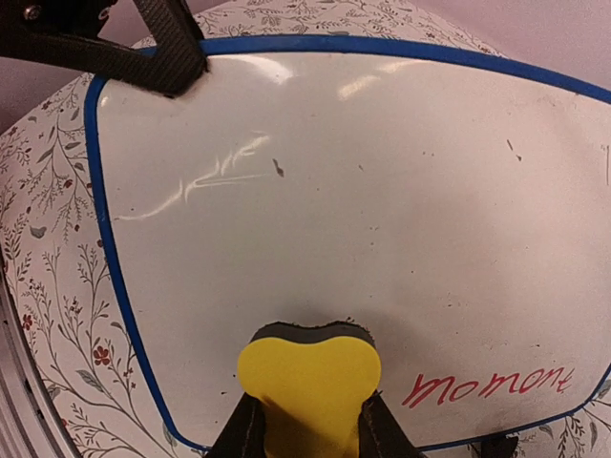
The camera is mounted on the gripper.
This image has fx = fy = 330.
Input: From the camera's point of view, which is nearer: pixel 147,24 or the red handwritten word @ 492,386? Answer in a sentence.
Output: Checking pixel 147,24 against the red handwritten word @ 492,386, the one with less depth is pixel 147,24.
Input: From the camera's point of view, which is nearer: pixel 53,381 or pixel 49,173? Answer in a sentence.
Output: Checking pixel 53,381 against pixel 49,173, the one with less depth is pixel 53,381.
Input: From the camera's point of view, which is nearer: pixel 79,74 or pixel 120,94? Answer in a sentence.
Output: Checking pixel 79,74 against pixel 120,94, the one with less depth is pixel 120,94.
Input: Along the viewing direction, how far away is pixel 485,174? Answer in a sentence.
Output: From the lens, pixel 485,174 is about 10.3 cm away.
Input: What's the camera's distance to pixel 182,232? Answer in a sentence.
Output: Pixel 182,232 appears at a camera distance of 11.1 cm.
